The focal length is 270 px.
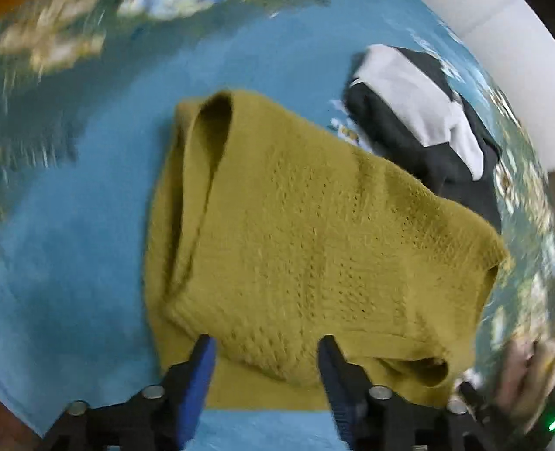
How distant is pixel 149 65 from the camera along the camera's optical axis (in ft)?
0.894

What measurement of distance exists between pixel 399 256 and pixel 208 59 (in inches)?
12.92

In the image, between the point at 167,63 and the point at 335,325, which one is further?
the point at 167,63

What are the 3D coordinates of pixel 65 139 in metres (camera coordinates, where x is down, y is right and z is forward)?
(-0.106, -0.226, 0.215)

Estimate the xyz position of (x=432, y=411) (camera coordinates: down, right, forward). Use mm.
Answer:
(55, 50, 58)

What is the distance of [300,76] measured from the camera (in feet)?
1.099

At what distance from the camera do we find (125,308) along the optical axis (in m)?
0.196

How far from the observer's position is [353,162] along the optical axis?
0.786ft

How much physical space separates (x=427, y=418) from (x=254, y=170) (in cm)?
19.7

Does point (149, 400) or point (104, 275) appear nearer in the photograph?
point (149, 400)

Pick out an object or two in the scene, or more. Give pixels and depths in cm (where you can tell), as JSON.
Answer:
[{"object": "blue floral bedspread", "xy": [93, 207], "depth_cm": 20.9}, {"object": "mustard-yellow knit sweater", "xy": [302, 242], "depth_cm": 20.8}, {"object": "white wall", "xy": [521, 63]}]

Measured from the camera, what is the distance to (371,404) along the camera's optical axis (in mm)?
63

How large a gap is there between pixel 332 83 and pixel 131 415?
417 mm

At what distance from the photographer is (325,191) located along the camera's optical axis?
22.4 centimetres

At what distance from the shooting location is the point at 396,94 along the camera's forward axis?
325mm

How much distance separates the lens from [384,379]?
0.237 m

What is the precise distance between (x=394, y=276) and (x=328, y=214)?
8.2 cm

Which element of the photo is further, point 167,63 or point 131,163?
point 167,63
